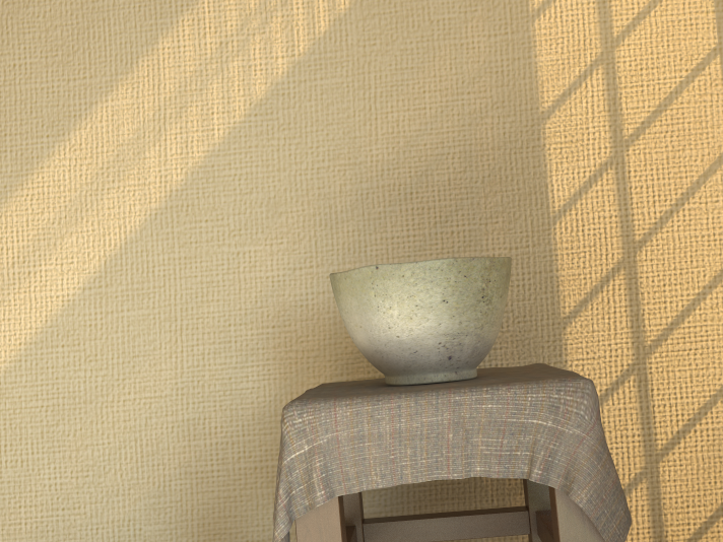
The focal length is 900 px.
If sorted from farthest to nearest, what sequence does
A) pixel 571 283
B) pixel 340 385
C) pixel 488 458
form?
pixel 571 283
pixel 340 385
pixel 488 458

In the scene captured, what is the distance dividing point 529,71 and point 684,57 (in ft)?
1.22

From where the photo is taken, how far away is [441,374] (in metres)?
1.67

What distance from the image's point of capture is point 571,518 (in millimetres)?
1488

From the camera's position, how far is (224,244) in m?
2.21

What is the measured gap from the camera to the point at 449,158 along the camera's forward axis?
2.19 meters

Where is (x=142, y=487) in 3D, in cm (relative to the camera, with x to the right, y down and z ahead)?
(-53, 53, 219)

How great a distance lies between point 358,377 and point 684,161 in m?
0.94

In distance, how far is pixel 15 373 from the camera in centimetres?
223

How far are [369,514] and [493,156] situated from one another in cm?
91

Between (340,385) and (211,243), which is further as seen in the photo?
(211,243)

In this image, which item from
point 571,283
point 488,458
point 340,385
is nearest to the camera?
point 488,458

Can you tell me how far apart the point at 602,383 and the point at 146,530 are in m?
1.16

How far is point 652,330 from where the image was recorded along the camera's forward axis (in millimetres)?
2138

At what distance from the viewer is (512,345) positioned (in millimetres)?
2155

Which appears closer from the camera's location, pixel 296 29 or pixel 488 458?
pixel 488 458

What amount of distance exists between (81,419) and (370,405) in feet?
3.29

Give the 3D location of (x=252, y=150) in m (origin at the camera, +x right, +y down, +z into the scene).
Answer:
(-0.27, -0.30, 2.22)

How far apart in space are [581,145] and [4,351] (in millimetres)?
1501

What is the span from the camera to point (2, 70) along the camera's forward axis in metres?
2.28

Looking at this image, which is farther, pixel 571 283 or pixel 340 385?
pixel 571 283

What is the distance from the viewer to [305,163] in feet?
7.26

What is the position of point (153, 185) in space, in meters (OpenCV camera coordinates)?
(-0.51, -0.21, 2.24)
